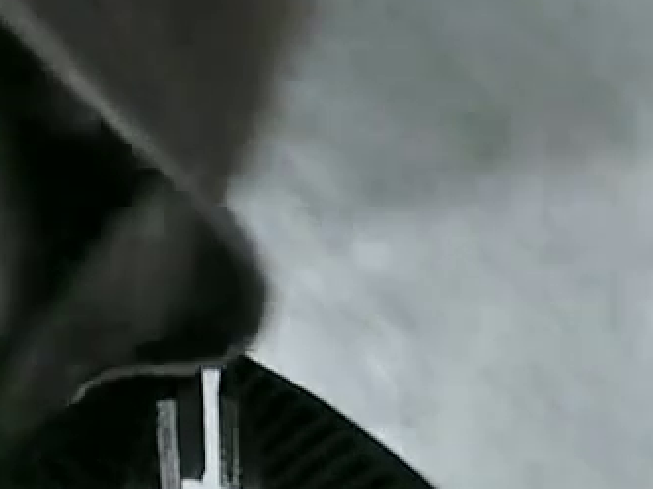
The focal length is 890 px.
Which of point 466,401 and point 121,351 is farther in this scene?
point 466,401

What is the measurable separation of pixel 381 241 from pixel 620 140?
0.138ft

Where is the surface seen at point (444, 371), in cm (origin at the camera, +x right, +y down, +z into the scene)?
(2.2, 2.4, 17.0)

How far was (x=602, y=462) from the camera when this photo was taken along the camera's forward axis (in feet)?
0.604

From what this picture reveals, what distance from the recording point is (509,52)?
0.469 ft

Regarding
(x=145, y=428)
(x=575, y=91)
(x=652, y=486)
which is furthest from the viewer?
(x=652, y=486)

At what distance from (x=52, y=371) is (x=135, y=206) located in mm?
29

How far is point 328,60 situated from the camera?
13.9cm

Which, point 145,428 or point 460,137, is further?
point 460,137

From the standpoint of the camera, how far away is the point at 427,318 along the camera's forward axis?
16.4 centimetres

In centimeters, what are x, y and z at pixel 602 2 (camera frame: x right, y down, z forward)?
(4.2, -3.7, 14.2)

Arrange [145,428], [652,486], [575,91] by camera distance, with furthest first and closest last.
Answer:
1. [652,486]
2. [575,91]
3. [145,428]

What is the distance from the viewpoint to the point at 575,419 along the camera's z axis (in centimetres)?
17.9

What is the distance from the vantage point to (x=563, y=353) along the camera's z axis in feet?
0.563

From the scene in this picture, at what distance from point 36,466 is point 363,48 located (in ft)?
0.255

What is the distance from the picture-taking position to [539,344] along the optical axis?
0.556ft

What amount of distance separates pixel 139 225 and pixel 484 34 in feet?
0.199

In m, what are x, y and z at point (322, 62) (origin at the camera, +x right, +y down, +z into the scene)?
(-0.001, -0.028, 0.139)

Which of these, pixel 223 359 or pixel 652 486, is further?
pixel 652 486

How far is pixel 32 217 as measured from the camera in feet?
0.440

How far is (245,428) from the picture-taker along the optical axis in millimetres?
114

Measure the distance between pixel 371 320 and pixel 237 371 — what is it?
41mm
